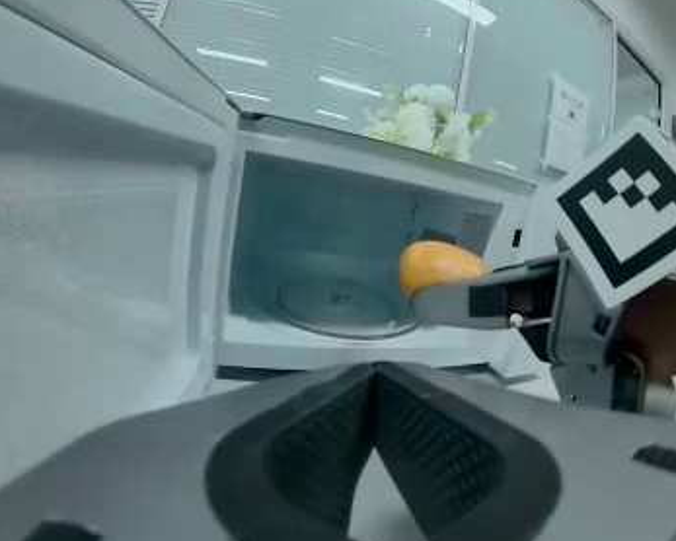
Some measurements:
How much farther into the scene does point x=489, y=14 lie than the food at x=441, y=265 (m)? Number only.
Answer:
0.607
Straight-line distance, point x=433, y=473 to the food at x=441, y=265 (m)? Number only.
Answer:
0.159
Point x=433, y=473 is how far from the camera (m)? Number only.
Answer:
0.080
Quick one: depth of point x=244, y=2 (m)? Number only.
Answer:
0.679
What's the range from the camera to point x=178, y=390 (m)? Number only.
Answer:
0.194
distance from camera to point x=532, y=4 (m)? Number only.
Answer:
0.834
